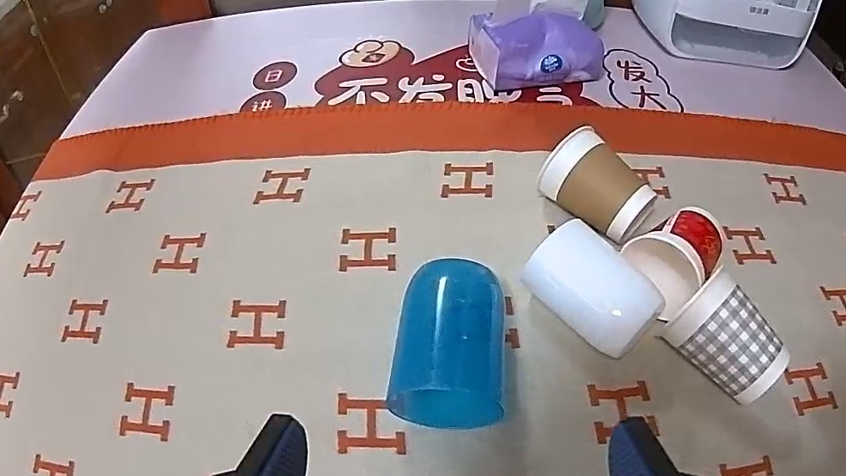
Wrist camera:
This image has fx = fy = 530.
Query: If someone looked at this image through the back of the sheet, on which side of the translucent blue cup at pixel (447, 357) would they see the white cup at pixel (575, 271), left or right?
Result: left
Query: Approaching the translucent blue cup at pixel (447, 357) to sweep it over to the white cup at pixel (575, 271): come at it from the left or right, in camera terms?
Result: left
Query: Would the white cup at pixel (575, 271) need a longer hook than the purple tissue pack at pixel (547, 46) to pull it in to the camera?
Result: no
Query: In a nearest-first ordering of the white cup at pixel (575, 271) and the purple tissue pack by distance from the camera, would placing the purple tissue pack first be correct or wrong?
Result: wrong
Query: If you index the photo as a matrix with rows counted from the top, does the purple tissue pack sit in a later row than the white cup at pixel (575, 271)?
Result: no
